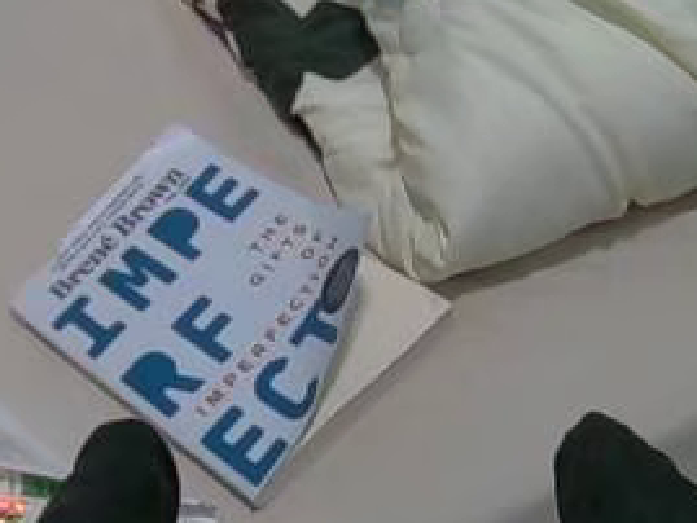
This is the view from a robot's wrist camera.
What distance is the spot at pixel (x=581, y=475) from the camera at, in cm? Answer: 10.3 centimeters
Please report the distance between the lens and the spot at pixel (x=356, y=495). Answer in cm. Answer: 46.7 centimeters
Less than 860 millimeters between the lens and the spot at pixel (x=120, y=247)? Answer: Yes
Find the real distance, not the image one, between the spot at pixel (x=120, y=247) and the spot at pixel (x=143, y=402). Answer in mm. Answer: 102 millimeters
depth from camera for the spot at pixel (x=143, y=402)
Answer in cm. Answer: 49.8 centimeters
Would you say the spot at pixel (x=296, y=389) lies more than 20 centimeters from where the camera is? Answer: Yes
